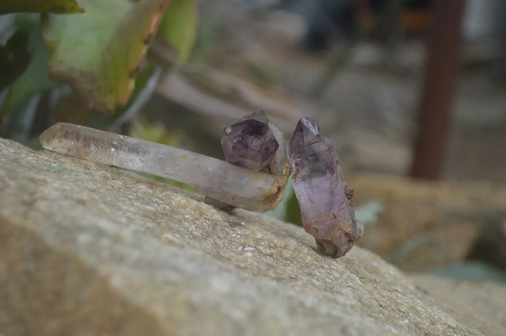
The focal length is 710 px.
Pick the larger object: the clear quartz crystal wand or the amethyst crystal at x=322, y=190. clear quartz crystal wand
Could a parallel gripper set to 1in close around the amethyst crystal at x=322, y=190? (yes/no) Yes
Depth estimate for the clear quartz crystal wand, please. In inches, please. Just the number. 7
